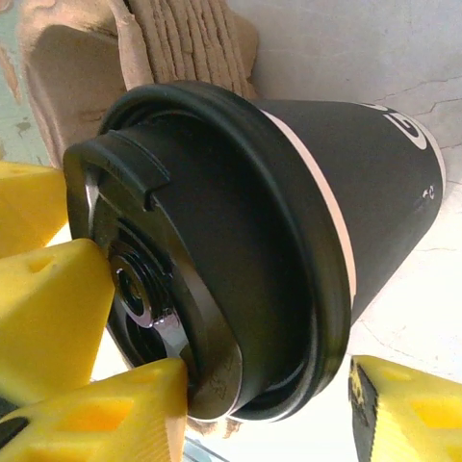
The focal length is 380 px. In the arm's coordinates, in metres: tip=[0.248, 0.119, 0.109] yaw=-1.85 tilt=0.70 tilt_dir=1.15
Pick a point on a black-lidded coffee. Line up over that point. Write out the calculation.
Black-lidded coffee: at (346, 192)
Spot straight below the gripper: (270, 374)
Offset right in the picture ≈ 0.009 m
Offset up in the picture ≈ 0.043 m
Picture right, in the arm's axes = (cos(yaw), sin(yaw)) = (cos(-1.85), sin(-1.85)) = (-0.276, -0.961)
Picture up, in the arm's axes = (-sin(yaw), cos(yaw)) = (0.961, -0.276)
Move = offset right × picture right + offset up × picture up = 0.009 × (-0.276, -0.961) + 0.043 × (0.961, -0.276) = (0.039, -0.021) m
Target = tip + move = (0.248, 0.119) + (0.039, -0.021) = (0.287, 0.098) m
Distance to move = √(0.039² + (-0.021)²) = 0.044 m
Lined up to begin with (within 0.02 m)? 0.044 ≥ 0.02, so no
